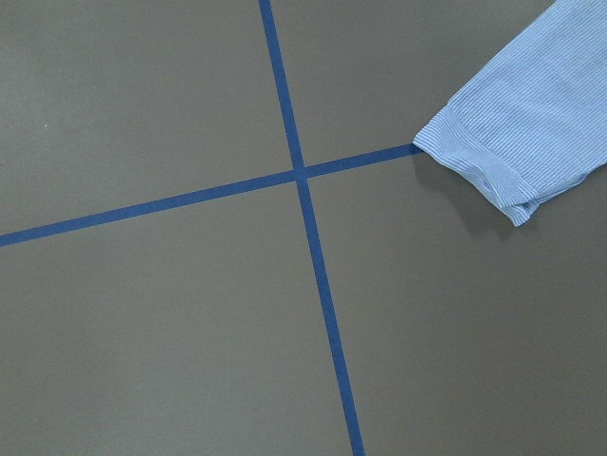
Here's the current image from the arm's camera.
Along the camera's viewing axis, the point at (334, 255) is 381 mm out.
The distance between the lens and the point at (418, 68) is 383 mm.
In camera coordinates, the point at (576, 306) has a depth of 368 mm.
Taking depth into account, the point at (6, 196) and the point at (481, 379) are 449 mm apart.
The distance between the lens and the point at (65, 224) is 395 mm.
